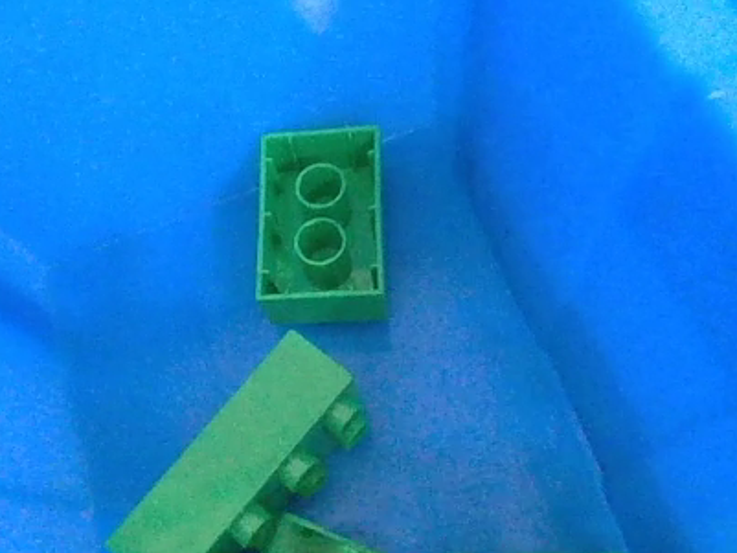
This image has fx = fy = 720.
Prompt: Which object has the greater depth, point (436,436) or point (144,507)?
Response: Point (436,436).

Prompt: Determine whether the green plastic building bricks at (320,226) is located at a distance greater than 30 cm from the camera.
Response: No.

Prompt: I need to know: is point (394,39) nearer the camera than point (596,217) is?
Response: No.

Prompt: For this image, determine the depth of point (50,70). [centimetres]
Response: Roughly 14.8 cm.

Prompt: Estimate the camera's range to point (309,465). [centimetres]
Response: Roughly 15.5 cm.

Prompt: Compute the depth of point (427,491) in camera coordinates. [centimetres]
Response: Roughly 17.6 cm.

